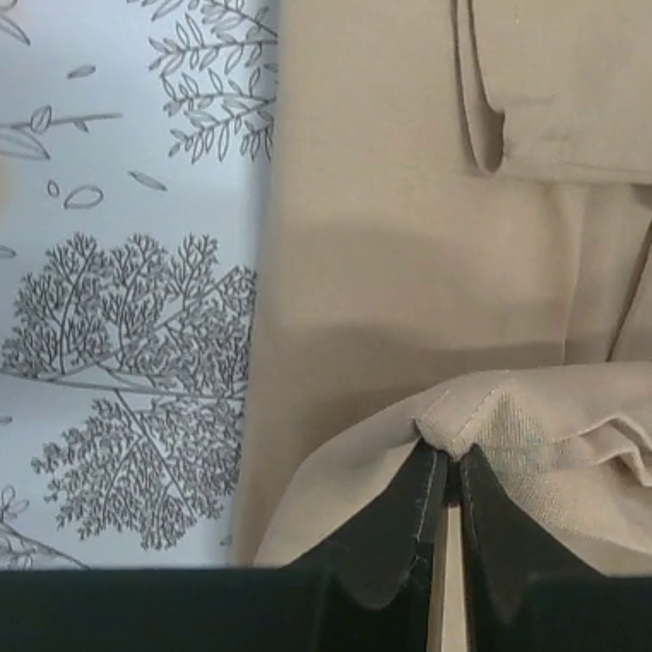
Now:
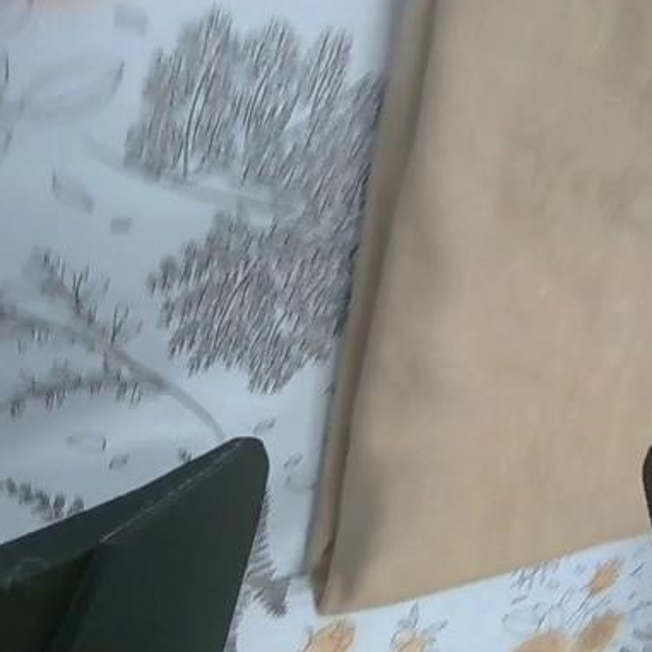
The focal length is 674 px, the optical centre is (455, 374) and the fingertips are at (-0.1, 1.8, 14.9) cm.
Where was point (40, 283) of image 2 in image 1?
out of view
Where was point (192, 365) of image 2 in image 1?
[83, 531]
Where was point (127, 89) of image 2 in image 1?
out of view
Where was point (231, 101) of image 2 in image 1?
[101, 308]
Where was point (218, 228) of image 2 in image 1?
[97, 414]
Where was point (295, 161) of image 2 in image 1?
[168, 350]
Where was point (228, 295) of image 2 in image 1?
[113, 469]
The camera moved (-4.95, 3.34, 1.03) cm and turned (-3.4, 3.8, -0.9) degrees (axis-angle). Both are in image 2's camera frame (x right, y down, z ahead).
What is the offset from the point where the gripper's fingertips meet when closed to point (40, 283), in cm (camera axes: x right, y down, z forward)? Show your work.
In image 1: out of view, so can't triangulate
Depth ≈ 14.3 cm
Right of the camera = (x − centre x) × depth ÷ focal length = (40 − 455) × 14.3 ÷ 674 = -8.8 cm
Down from the camera = (y − centre y) × depth ÷ focal length = (283 − 374) × 14.3 ÷ 674 = -1.9 cm
Offset = (right, down, depth) − fingertips = (-8.8, -1.9, 14.3) − (-0.1, 1.8, 14.9) = (-8.7, -3.7, -0.6) cm
Between the fingers? no
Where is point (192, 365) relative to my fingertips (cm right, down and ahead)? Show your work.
In image 1: (83, 531)
Lens distortion: small
Corrected for the turn = (83, 531) rotated by (3.4, -3.8, 0.9) degrees = (25, 488)
Parallax in x = 25 − 192 = -167 px
Pixels from centre = 25 − 455 = -430 px
Depth = (focal length × move right − pixels from centre × move ahead) ÷ parallax = (674 × (-4.95) − (-430) × 1.03) ÷ (-167) = (-3336.3 − (-442.9)) ÷ (-167) = -2893.4 ÷ (-167) = 17.3 cm
Right of the camera = (x − centre x) × depth ÷ focal length = (192 − 455) × 17.3 ÷ 674 = -6.8 cm
Down from the camera = (y − centre y) × depth ÷ focal length = (365 − 374) × 17.3 ÷ 674 = -0.2 cm
Offset = (right, down, depth) − fingertips = (-6.8, -0.2, 17.3) − (-0.1, 1.8, 14.9) = (-6.7, -2.0, 2.4) cm
Between the fingers? no
